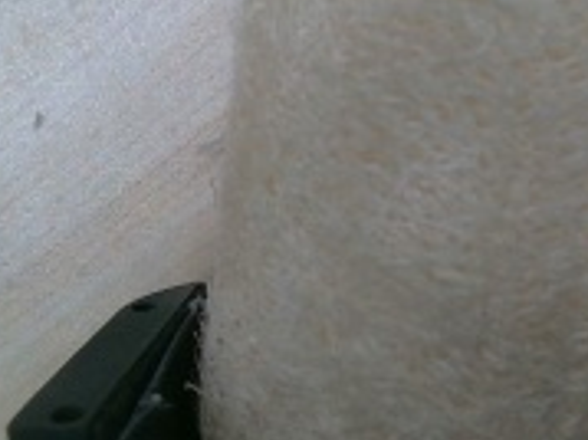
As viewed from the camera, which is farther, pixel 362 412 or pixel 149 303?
pixel 149 303

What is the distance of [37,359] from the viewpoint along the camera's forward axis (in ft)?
0.399

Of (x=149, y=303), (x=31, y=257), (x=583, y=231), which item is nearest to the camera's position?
(x=583, y=231)

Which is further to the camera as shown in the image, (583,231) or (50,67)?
(50,67)

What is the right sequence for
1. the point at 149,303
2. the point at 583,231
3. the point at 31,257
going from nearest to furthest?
the point at 583,231 < the point at 149,303 < the point at 31,257

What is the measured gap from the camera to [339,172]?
6.1cm

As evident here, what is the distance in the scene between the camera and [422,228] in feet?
0.193

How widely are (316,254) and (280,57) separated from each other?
0.056ft

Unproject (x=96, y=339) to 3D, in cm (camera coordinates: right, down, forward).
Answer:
(-2.2, 1.4, 8.3)

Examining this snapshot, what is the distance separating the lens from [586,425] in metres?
0.060

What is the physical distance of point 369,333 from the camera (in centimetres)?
6.2

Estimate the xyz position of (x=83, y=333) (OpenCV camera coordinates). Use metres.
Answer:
(-0.034, 0.019, 0.121)

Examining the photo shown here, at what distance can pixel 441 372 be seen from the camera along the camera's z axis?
0.060 metres

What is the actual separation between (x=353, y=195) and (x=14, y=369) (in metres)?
0.084

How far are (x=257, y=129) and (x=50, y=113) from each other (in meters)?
0.057

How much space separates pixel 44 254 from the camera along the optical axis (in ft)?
0.386

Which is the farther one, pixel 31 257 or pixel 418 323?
pixel 31 257

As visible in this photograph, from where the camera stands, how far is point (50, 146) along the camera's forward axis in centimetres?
11.4

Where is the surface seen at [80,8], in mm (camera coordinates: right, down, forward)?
(-30, -30, 110)

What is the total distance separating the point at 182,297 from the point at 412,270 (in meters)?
0.050

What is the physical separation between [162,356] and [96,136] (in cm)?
4.5

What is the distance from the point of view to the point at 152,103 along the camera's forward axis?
0.113 metres

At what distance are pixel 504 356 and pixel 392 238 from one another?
1.4 cm
